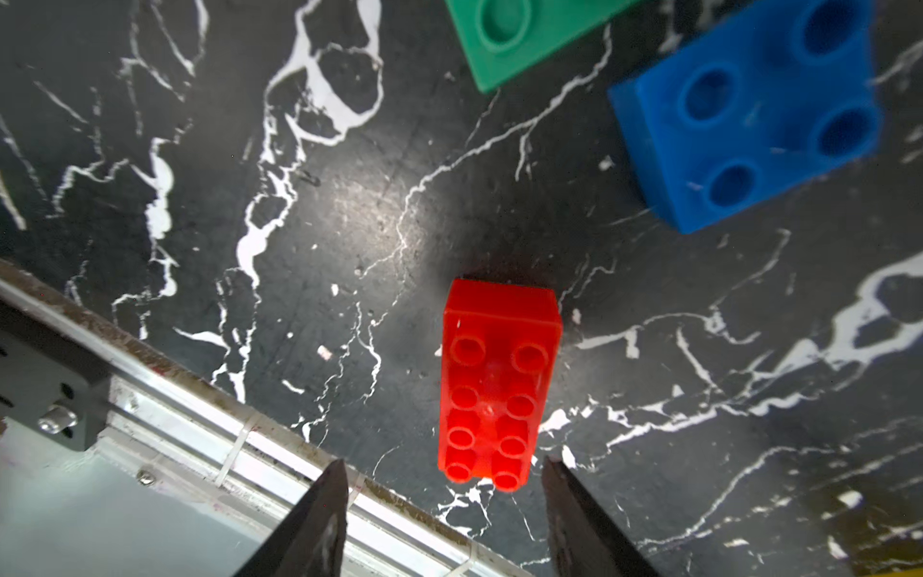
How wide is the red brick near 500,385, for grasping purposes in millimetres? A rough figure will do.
I'd put it at 30 millimetres.
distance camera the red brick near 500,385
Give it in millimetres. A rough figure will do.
The red brick near 500,385 sits about 90 millimetres away.
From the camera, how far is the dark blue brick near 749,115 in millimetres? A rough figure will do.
I'd say 60 millimetres.
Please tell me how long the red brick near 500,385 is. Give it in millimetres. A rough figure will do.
Best guess, 61 millimetres.
